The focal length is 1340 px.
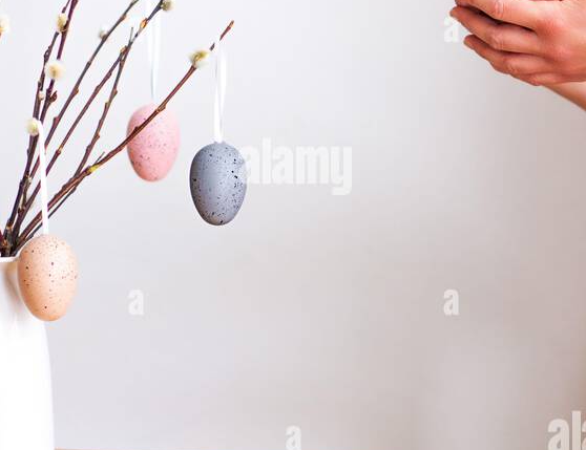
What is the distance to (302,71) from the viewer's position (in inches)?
62.9

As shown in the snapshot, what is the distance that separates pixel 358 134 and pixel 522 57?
1.72 feet

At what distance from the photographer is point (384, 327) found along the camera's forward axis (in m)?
1.60

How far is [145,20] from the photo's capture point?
1108mm

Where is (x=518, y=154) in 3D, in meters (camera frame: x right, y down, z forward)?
(0.26, -0.08, 1.54)

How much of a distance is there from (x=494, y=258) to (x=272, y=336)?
286mm

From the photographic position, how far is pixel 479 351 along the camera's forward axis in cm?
158

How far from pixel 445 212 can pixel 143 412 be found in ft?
1.50

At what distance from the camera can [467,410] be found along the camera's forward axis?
158 centimetres

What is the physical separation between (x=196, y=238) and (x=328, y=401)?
0.26 m

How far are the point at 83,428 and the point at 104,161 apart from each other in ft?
2.20

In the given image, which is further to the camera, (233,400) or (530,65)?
(233,400)

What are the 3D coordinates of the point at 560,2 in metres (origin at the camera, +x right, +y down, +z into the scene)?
(0.21, -0.17, 1.03)

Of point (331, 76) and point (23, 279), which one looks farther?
point (331, 76)

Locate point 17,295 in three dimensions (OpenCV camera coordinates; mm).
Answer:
(-218, 56, 1060)

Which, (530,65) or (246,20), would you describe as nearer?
(530,65)

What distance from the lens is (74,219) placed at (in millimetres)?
1670

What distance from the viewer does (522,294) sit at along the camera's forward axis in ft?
5.11

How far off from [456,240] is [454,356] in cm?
14

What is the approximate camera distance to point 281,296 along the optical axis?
1.63 m

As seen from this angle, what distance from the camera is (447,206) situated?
1.57 metres
